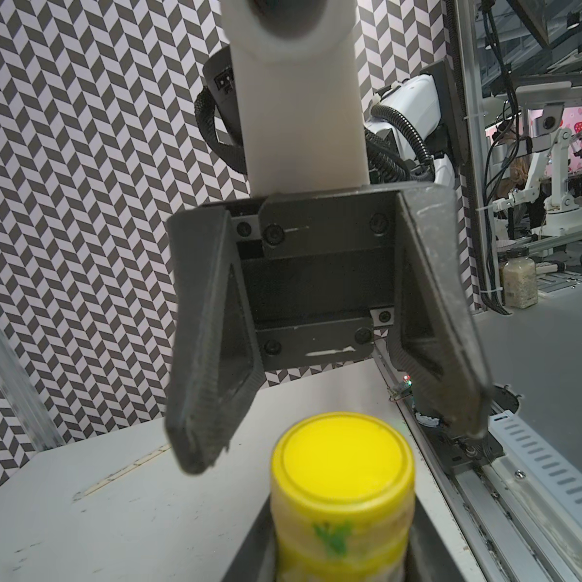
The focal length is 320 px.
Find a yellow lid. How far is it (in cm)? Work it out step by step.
Pixel: (341, 460)
Edges: (271, 465), (413, 465)
Apparent size = 413 - 271 = 142 px
Actual size: about 3.1 cm
Depth = focal length * actual size / apparent size = 320 * 3.1 / 142 = 7.0 cm
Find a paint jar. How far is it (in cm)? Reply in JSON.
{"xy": [339, 544], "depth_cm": 6.2}
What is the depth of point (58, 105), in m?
0.556
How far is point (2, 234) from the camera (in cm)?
59.3
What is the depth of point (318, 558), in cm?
6.4
